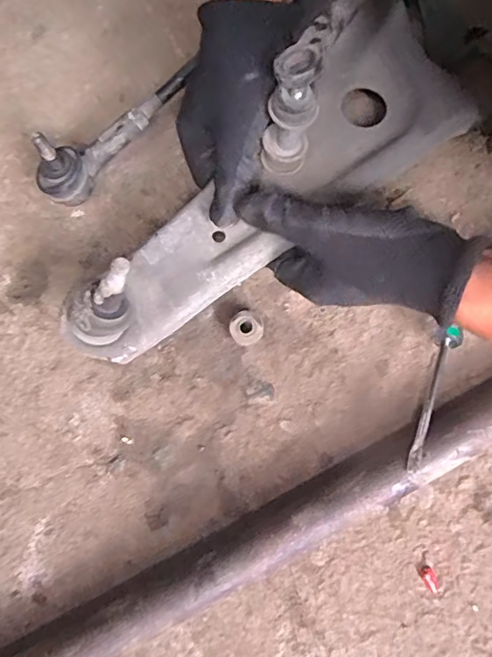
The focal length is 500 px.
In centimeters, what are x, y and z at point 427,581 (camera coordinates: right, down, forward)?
(12.8, 17.8, 35.1)

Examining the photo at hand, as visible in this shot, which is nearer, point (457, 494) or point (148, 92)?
point (457, 494)

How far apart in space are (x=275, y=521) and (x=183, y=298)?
0.166 meters

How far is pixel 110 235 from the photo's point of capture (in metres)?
0.412

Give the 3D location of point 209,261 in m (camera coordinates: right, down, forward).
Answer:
(-0.026, -0.048, 0.357)

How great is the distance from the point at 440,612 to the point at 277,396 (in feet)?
0.612

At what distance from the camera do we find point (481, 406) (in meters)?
0.356

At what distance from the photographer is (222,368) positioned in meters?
0.392

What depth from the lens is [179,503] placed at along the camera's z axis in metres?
0.366

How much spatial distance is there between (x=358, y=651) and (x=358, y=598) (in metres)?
0.032

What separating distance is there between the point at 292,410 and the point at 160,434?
0.103 metres

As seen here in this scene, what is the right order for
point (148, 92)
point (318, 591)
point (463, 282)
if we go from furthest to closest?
point (148, 92)
point (318, 591)
point (463, 282)

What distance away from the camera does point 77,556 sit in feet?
1.162

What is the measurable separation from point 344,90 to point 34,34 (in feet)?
0.934

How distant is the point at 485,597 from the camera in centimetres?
34.9

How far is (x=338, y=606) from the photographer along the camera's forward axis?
347 millimetres

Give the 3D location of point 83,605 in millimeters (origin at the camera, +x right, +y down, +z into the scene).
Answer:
(-112, 191, 343)

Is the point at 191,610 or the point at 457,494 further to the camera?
the point at 457,494

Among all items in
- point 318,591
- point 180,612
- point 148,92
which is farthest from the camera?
point 148,92

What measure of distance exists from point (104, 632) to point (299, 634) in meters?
0.131

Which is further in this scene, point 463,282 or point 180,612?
point 180,612

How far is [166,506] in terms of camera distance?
36.5 centimetres

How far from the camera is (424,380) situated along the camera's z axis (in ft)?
1.267
